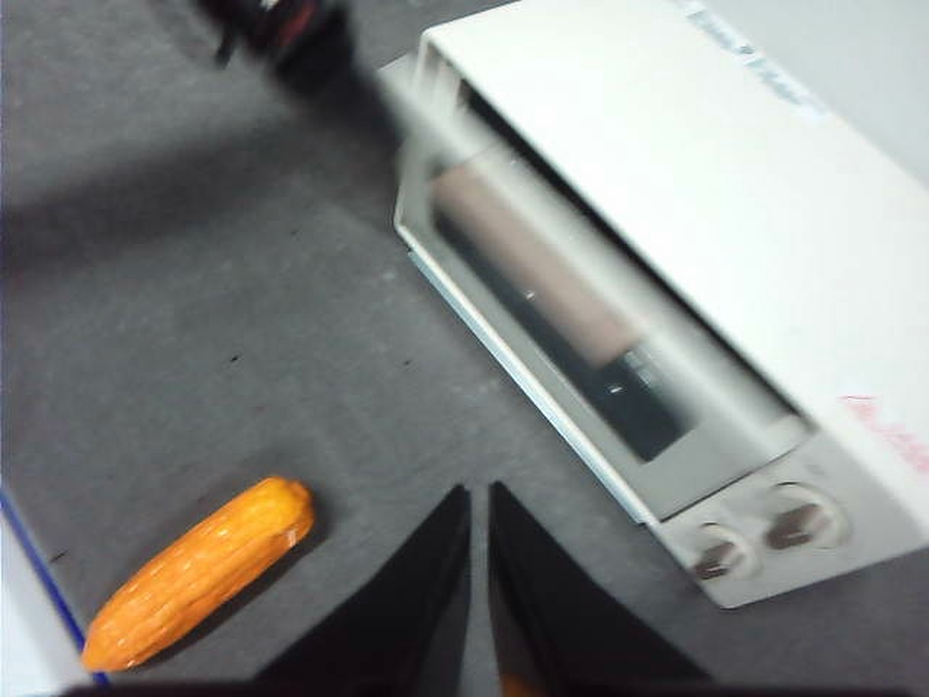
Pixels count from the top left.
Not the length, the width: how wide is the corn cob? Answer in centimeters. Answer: 4.3 centimetres
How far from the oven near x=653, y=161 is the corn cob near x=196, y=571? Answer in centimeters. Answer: 32.7 centimetres
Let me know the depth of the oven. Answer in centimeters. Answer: 35.5 centimetres
